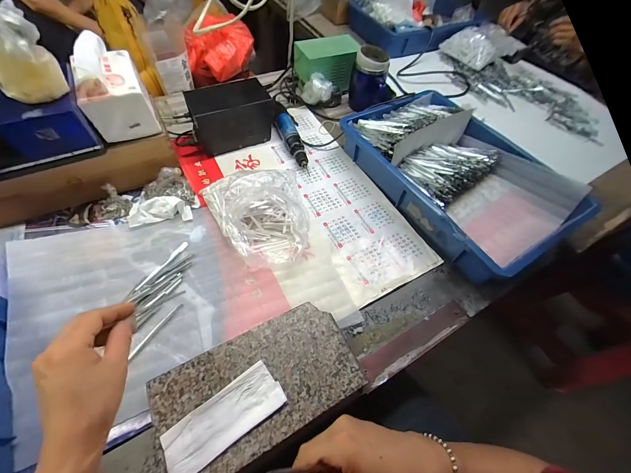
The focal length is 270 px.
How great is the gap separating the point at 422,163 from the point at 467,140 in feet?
0.72

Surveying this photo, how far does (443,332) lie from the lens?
0.41 metres

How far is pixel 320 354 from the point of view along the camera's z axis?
0.36m

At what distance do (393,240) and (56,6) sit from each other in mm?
1280

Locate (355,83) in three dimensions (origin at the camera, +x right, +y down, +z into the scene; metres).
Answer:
(0.103, -0.396, 0.705)

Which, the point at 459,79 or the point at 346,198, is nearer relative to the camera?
the point at 346,198

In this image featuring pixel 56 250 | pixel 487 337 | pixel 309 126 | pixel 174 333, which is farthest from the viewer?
pixel 487 337

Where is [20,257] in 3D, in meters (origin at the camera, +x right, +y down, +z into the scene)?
(-0.449, 0.032, 0.414)

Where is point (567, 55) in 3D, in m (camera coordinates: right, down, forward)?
(1.089, -0.779, 1.176)

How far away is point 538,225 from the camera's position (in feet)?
1.77

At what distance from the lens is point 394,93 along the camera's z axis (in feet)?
2.55

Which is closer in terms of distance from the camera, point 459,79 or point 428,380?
point 459,79

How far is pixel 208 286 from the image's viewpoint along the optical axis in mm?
439

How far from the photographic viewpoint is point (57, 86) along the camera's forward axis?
1.229 ft

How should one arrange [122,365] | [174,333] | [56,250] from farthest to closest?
[56,250]
[174,333]
[122,365]

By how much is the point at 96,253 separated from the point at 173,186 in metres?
0.17

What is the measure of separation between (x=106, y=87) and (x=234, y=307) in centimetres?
38.6

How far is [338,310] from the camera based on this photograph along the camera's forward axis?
42.4 cm

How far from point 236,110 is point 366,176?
31.0cm

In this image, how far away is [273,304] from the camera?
1.406 ft

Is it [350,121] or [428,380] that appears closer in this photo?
[350,121]

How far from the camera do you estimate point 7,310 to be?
37.6cm

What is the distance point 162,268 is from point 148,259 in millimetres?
35
